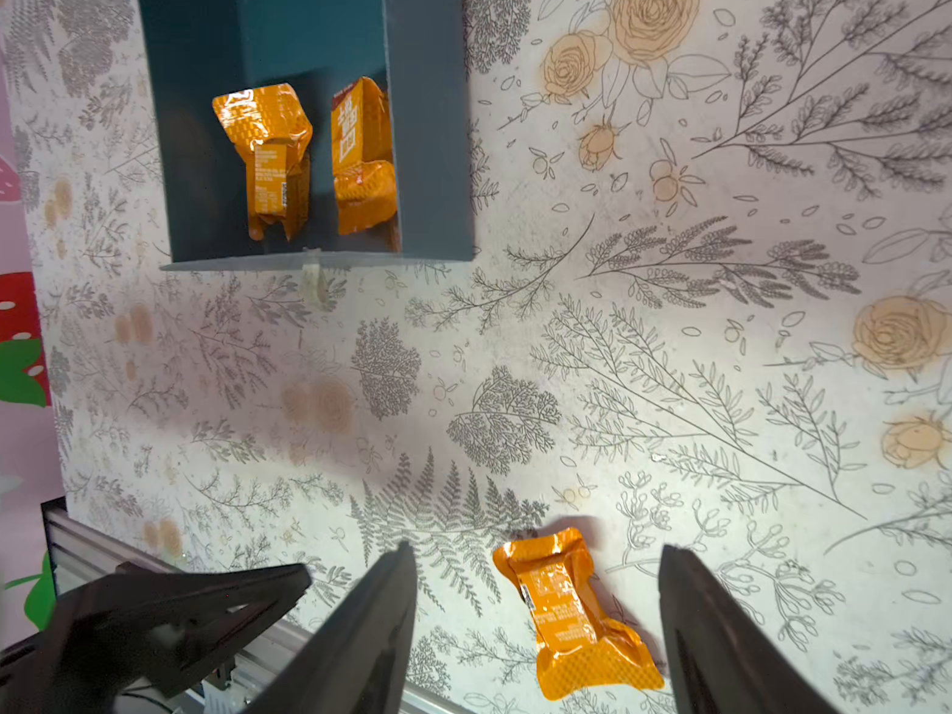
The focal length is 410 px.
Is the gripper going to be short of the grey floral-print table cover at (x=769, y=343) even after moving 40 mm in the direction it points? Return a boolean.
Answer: true
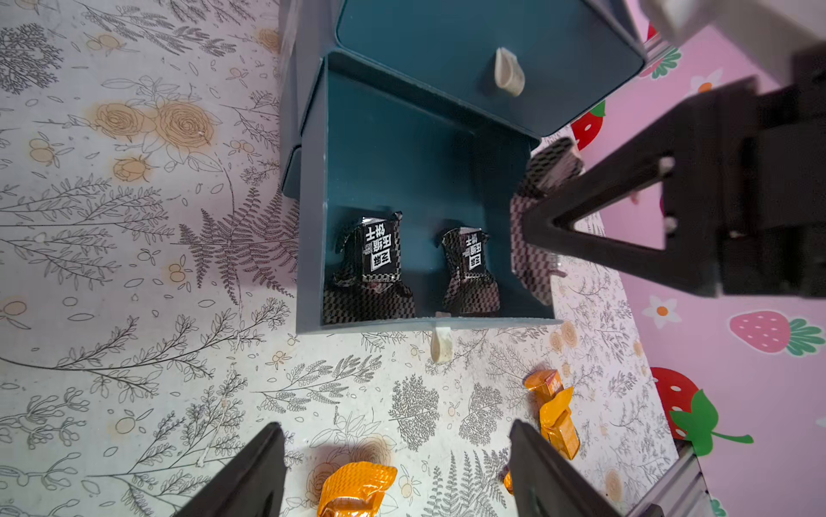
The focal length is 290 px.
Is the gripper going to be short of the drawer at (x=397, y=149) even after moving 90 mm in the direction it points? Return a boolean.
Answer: true
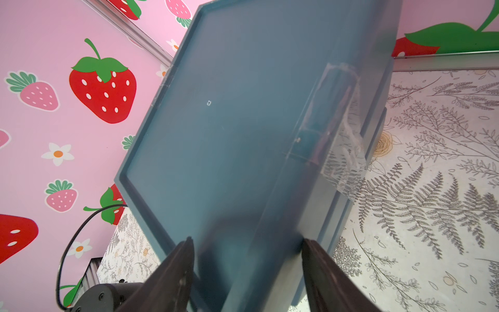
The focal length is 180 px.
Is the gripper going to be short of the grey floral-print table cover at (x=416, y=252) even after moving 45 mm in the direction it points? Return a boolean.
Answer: true
